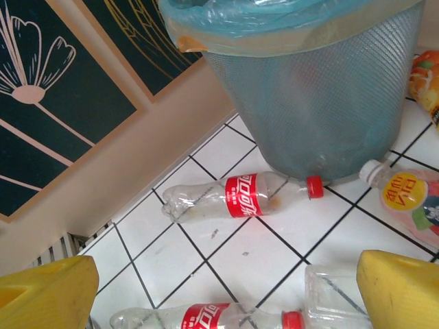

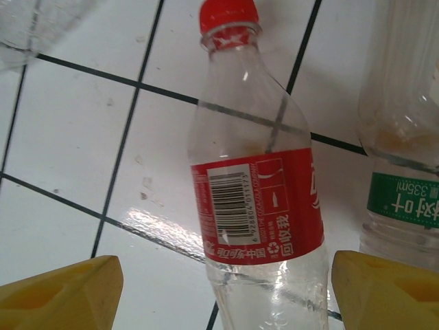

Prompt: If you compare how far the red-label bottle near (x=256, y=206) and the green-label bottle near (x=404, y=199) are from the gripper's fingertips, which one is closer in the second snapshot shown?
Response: The red-label bottle

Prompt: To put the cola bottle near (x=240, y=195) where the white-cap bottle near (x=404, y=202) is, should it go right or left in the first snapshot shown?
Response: Right

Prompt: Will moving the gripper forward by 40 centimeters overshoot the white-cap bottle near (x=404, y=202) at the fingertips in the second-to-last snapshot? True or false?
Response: True

